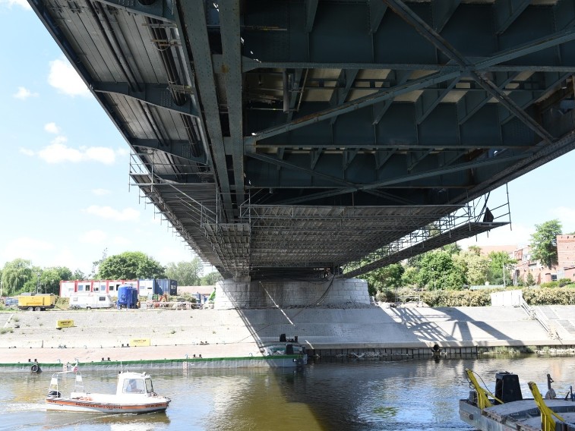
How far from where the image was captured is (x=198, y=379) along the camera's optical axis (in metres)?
32.6

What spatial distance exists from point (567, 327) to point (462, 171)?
1462 inches

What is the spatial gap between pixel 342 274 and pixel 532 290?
2128cm

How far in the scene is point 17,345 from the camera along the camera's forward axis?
45.7m

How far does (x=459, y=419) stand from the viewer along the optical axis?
20435 mm

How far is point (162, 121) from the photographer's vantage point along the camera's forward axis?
1690 cm

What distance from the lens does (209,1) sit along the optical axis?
9466 millimetres

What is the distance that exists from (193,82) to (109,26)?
2.14m

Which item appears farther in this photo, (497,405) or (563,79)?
(497,405)

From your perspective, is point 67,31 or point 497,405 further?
point 497,405

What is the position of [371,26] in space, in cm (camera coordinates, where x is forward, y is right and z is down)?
(1029, 170, -384)

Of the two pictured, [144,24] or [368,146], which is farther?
[368,146]

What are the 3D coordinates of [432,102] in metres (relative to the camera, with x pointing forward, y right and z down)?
(14.34, 4.11, -3.22)

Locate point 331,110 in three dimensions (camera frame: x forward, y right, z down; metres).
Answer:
(12.89, 1.12, -2.69)

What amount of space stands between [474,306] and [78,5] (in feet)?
187

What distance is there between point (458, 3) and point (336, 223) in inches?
709

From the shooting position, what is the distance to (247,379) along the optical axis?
32.0 metres

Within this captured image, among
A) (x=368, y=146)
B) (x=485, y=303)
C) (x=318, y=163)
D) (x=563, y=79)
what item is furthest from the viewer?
(x=485, y=303)

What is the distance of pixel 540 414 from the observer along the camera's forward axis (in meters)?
13.3

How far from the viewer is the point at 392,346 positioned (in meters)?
44.3

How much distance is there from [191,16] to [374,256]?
131ft

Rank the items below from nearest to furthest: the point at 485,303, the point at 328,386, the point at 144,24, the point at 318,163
the point at 144,24
the point at 318,163
the point at 328,386
the point at 485,303

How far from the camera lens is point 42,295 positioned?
193 ft
